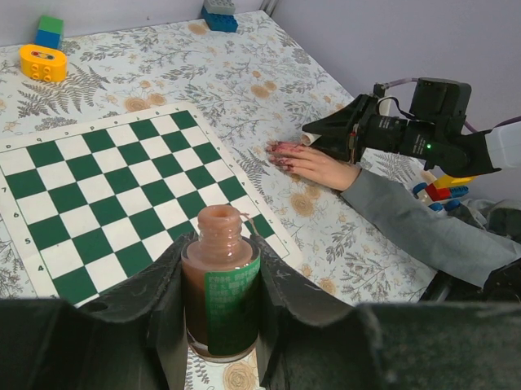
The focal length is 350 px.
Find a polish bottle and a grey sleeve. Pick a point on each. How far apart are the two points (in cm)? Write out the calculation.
Polish bottle: pixel (221, 260), depth ≈ 10.7 cm
Grey sleeve: pixel (456, 247), depth ≈ 57.1 cm
Gap across the image ≈ 38.6 cm
Depth gap = 57.1 − 10.7 = 46.4 cm
Total distance = √(gap across the image² + depth gap²) = √(38.6² + 46.4²) = 60.4 cm
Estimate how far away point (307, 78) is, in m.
0.800
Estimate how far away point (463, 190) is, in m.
0.687
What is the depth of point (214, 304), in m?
0.108
